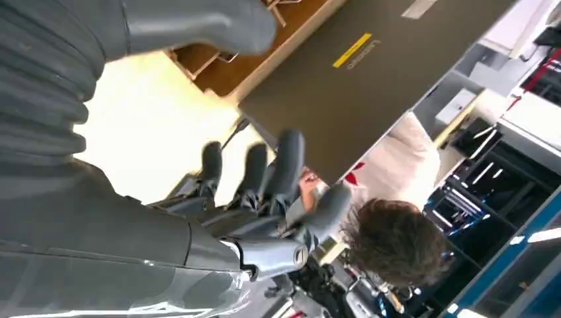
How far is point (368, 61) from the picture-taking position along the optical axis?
39.8 centimetres

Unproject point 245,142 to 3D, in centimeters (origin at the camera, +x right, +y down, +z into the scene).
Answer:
(-7.1, -3.7, 57.9)

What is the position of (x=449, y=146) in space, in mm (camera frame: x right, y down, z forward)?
(1543, -131, 2600)

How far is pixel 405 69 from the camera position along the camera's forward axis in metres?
0.361

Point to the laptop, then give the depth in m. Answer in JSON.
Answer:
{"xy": [358, 79], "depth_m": 0.388}

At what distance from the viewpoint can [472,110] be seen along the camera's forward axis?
8.329 feet

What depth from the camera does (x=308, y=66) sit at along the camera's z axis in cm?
44.8

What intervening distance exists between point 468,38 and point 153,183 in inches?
19.94

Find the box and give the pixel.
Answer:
(225, 66)

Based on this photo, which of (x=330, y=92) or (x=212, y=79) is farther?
(x=330, y=92)

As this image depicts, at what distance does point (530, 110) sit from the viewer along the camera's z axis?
4851 millimetres

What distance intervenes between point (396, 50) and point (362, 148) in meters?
0.160

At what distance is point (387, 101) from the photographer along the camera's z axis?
348 millimetres

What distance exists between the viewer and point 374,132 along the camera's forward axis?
1.088 feet

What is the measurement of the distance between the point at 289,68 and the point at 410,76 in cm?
19.1

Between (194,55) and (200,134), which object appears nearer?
(194,55)

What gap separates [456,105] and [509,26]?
2.130m

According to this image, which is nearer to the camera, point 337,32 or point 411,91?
point 411,91

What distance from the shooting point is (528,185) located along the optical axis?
191.26 inches
